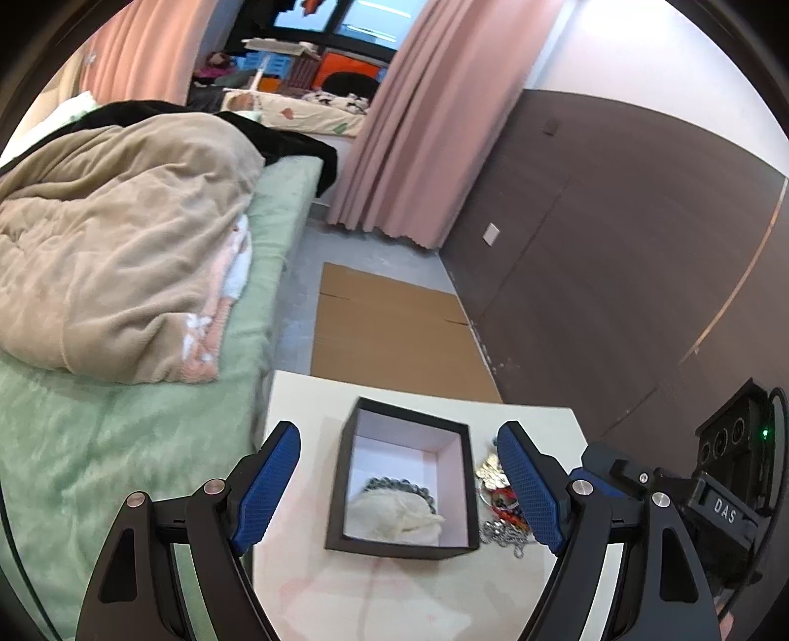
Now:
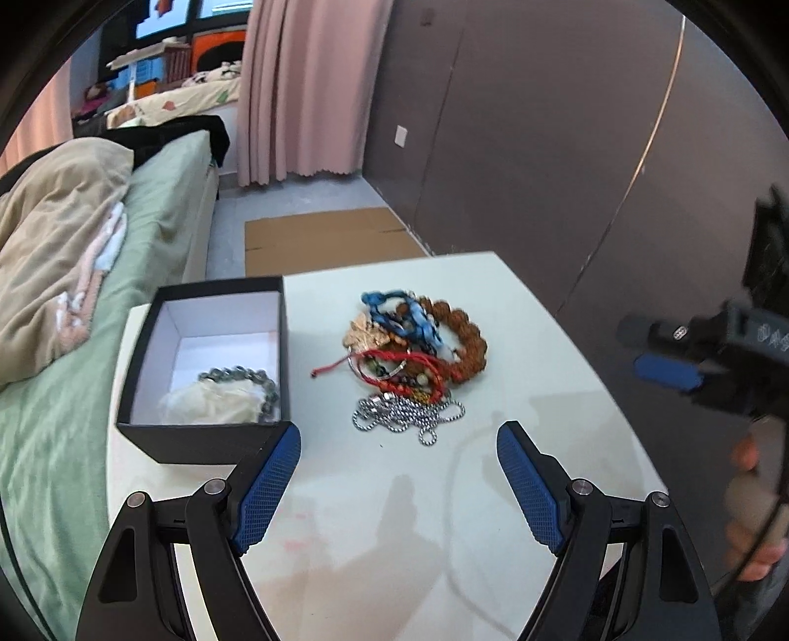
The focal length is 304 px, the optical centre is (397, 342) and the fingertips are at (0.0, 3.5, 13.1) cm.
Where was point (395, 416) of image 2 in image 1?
[505, 536]
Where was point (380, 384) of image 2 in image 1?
[501, 513]
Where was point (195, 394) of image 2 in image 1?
[389, 507]
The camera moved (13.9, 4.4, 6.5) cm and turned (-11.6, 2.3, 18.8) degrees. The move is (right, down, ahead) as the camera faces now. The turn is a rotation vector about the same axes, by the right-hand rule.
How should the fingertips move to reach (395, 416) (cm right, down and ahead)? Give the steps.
Same point in image 1: (505, 536)
Lens distortion: too large to triangulate
Estimated depth ≈ 20.2 cm
Right of the camera = (x − centre x) × depth ÷ focal length = (395 − 397) × 20.2 ÷ 304 = -0.1 cm
Down from the camera = (y − centre y) × depth ÷ focal length = (416 − 342) × 20.2 ÷ 304 = 4.9 cm
From the fingertips = (right, down, depth) − fingertips = (-0.1, 4.9, 20.2) − (0.0, 3.5, 13.1) = (-0.1, 1.4, 7.1) cm
Would closing now pinch that exact spot? no
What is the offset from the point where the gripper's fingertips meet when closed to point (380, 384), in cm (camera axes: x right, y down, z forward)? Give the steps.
Same point in image 1: (501, 513)
Lens distortion: too large to triangulate
Estimated depth ≈ 20.6 cm
Right of the camera = (x − centre x) × depth ÷ focal length = (380 − 397) × 20.6 ÷ 304 = -1.2 cm
Down from the camera = (y − centre y) × depth ÷ focal length = (384 − 342) × 20.6 ÷ 304 = 2.8 cm
From the fingertips = (right, down, depth) − fingertips = (-1.2, 2.8, 20.6) − (0.0, 3.5, 13.1) = (-1.2, -0.7, 7.5) cm
Would closing now pinch that exact spot? no
